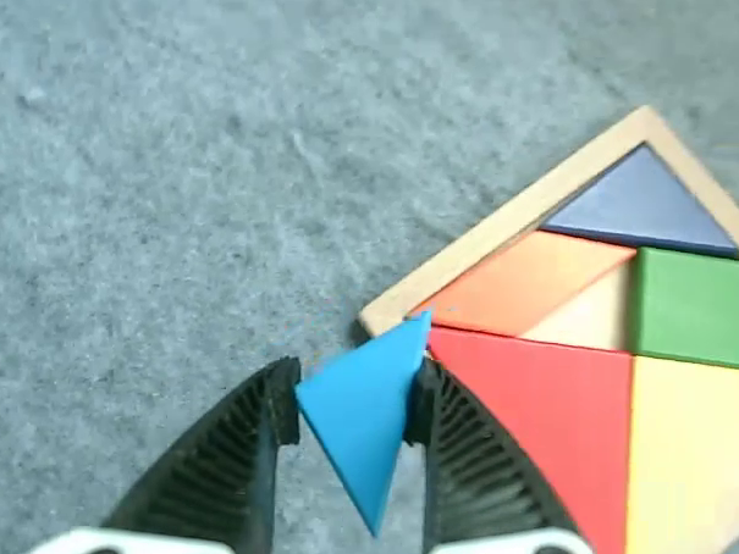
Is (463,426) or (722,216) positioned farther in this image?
(722,216)

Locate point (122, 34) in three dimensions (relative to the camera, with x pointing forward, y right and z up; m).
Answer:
(0.191, -0.085, 0.083)

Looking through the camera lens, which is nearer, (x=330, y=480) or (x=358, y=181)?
(x=330, y=480)

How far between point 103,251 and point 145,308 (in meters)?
0.023

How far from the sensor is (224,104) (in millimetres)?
187

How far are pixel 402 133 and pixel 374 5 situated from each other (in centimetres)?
5.1

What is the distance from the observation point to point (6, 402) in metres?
0.164

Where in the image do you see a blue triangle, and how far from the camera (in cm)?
(359, 405), 11.7 cm

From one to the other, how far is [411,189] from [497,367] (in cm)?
6.5

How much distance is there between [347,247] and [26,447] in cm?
11.1

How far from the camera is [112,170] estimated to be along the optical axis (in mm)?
180

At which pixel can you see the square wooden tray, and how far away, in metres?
[509, 211], 0.177 metres

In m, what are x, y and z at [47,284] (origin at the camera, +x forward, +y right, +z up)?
(0.172, -0.099, -0.002)

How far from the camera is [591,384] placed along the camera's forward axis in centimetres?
16.5

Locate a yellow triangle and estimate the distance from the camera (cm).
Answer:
(693, 456), 16.2 cm

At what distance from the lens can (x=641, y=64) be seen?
0.199 meters

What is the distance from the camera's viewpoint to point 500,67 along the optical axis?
0.642ft

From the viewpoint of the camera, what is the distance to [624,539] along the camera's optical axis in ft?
0.512

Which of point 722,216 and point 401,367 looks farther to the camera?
point 722,216

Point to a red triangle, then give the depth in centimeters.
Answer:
[546,395], 16.4 centimeters

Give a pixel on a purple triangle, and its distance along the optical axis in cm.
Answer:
[650,204], 17.9 cm

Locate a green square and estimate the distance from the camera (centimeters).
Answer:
(693, 306), 17.0 centimeters

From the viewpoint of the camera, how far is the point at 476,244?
0.175 metres
